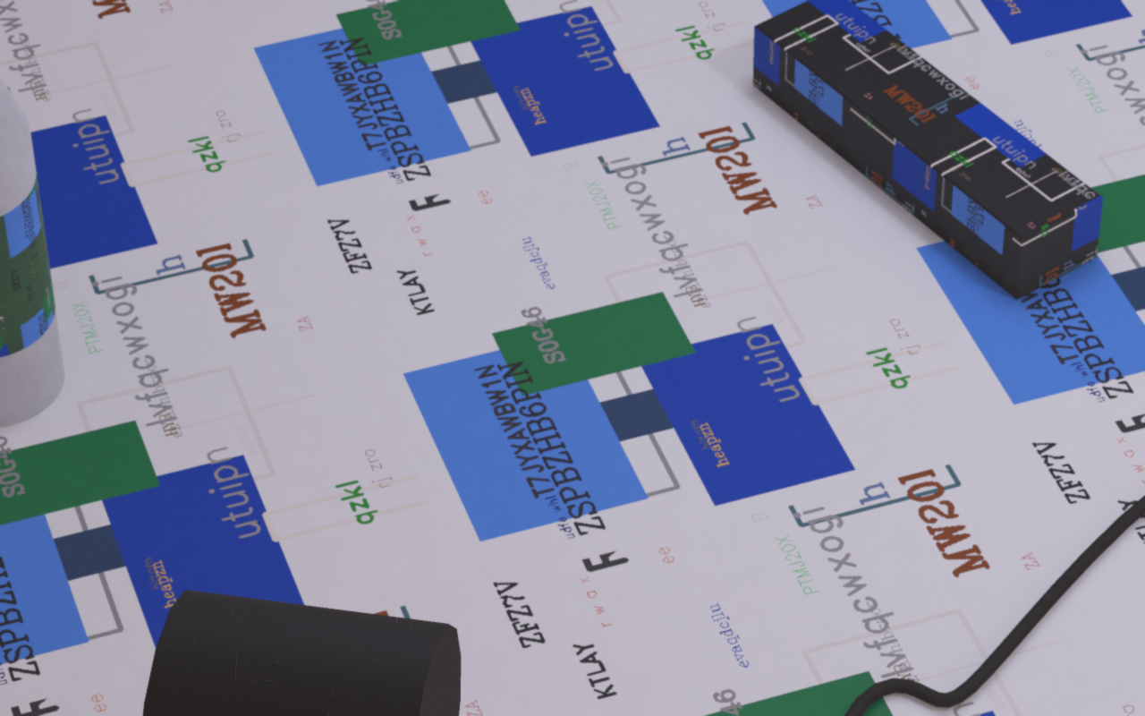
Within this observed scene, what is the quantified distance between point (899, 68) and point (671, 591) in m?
0.315

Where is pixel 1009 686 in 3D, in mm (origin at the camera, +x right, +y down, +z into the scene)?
(175, 131, 1552)

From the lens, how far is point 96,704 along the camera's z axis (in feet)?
5.092

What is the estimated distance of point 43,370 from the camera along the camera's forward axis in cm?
166.4

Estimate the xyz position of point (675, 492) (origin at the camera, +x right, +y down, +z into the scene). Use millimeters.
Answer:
(43, 57, 1635)

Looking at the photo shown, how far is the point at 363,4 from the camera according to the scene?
1.882 metres

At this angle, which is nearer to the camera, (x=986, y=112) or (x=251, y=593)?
(x=251, y=593)

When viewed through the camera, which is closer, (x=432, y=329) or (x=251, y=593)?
(x=251, y=593)

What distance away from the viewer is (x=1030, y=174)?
5.658 ft

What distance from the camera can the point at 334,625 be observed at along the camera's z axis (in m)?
1.039

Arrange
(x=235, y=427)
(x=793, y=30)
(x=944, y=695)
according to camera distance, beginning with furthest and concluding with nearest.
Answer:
1. (x=793, y=30)
2. (x=235, y=427)
3. (x=944, y=695)

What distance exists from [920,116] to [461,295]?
0.224 metres

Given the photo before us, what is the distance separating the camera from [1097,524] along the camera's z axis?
63.69 inches

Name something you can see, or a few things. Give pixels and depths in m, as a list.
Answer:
- box (928, 144): 1.741 m

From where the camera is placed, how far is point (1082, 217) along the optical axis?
1.713m

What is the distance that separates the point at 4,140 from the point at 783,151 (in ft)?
1.290

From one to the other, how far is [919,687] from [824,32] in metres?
0.381

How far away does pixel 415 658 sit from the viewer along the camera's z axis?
1.028 metres
